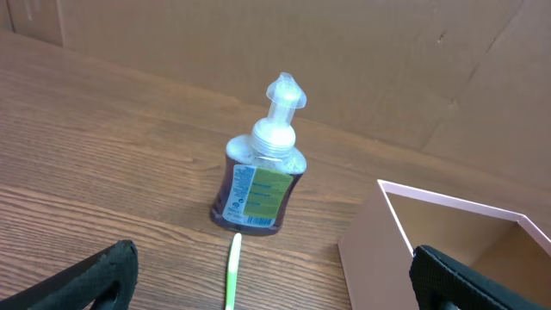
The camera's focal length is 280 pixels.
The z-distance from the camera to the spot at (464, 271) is 7.2 cm.
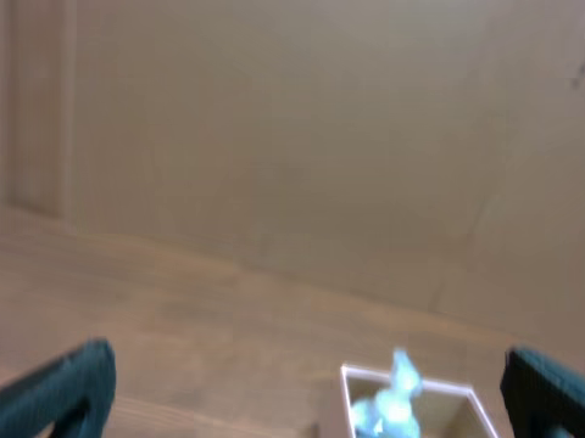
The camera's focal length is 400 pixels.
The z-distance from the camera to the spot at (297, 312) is 74.0 cm.
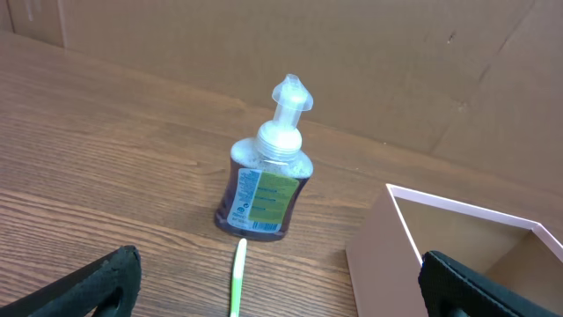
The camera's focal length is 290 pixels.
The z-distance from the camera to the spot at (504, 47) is 52.2 cm.
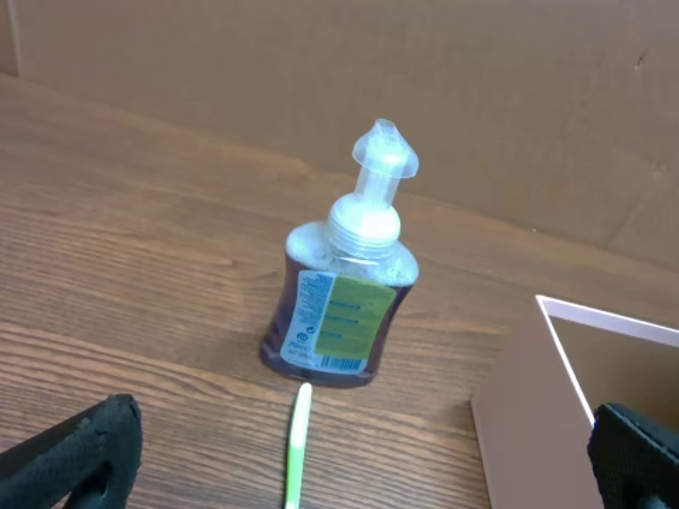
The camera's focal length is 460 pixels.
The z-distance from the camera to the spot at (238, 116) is 58.4 cm.
